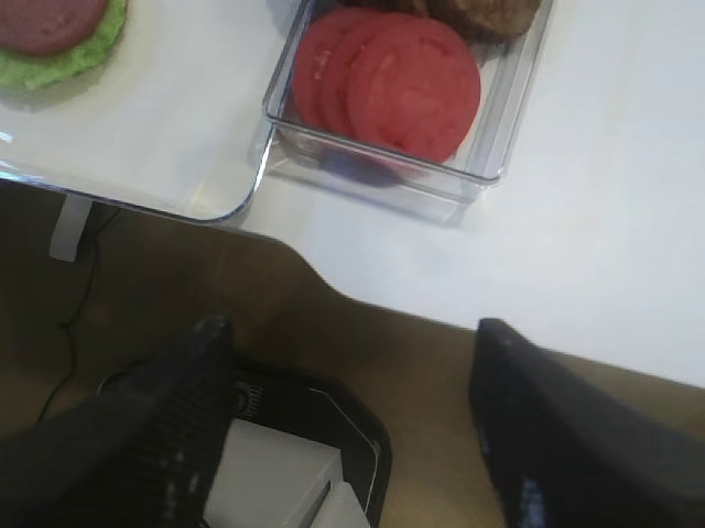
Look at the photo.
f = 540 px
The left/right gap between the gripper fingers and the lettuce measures 196 mm left.
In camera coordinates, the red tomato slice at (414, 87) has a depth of 287 mm.
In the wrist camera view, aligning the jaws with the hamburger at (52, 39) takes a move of 179 mm left and 65 mm up.
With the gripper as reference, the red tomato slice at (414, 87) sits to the right.
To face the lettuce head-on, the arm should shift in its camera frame up.
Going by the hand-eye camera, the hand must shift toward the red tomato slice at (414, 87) up.
